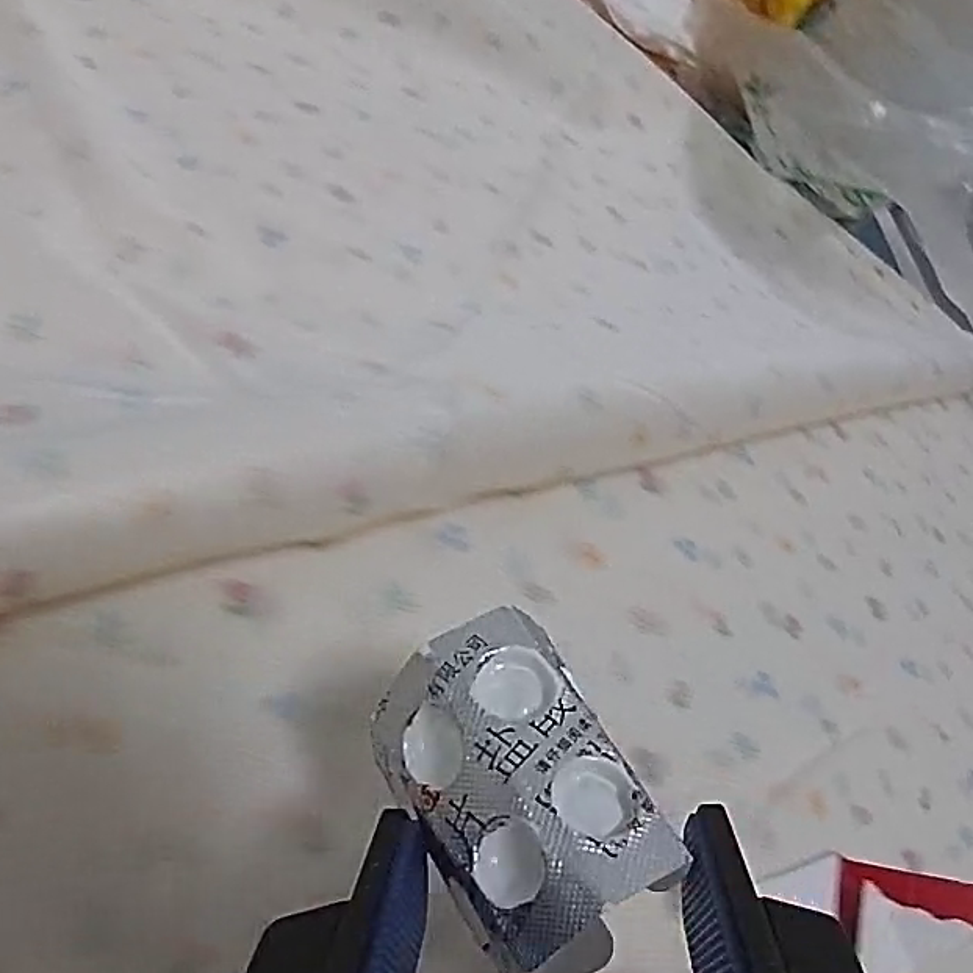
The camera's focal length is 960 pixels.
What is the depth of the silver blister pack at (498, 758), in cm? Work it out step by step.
True size ≈ 4.6 cm
Endpoints: (428, 644), (613, 945)
Size in pixels = √((613 − 428)² + (945 − 644)²) = 353 px
Distance from the camera = focal length × true size ÷ size in pixels = 960 × 4.6 ÷ 353 = 12.5 cm
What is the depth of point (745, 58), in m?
0.382
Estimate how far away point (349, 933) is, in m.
0.091
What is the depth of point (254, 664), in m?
0.161
